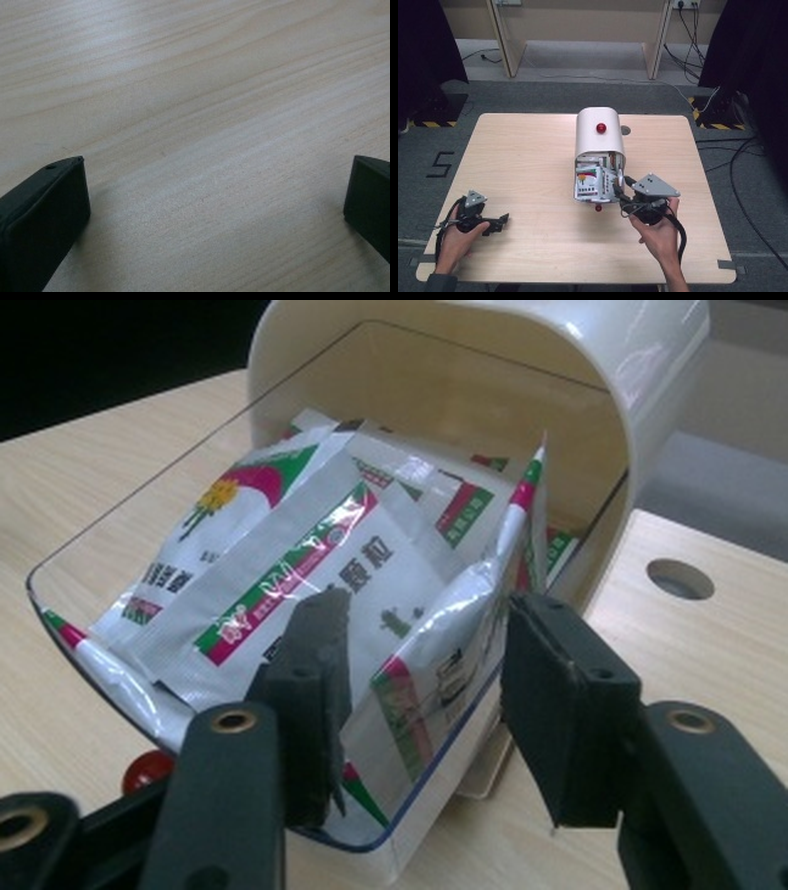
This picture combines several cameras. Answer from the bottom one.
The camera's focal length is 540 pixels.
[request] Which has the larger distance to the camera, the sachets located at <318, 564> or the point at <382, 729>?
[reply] That's the sachets located at <318, 564>.
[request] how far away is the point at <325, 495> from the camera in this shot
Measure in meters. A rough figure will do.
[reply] It's about 0.13 meters away.
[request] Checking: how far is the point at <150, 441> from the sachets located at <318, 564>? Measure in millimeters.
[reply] Roughly 440 millimeters.
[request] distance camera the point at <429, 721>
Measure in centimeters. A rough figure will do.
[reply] Close to 11 centimeters.
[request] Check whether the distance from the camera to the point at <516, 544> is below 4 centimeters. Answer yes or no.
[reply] no
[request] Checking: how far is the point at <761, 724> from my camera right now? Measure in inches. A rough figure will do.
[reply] About 12 inches from the camera.
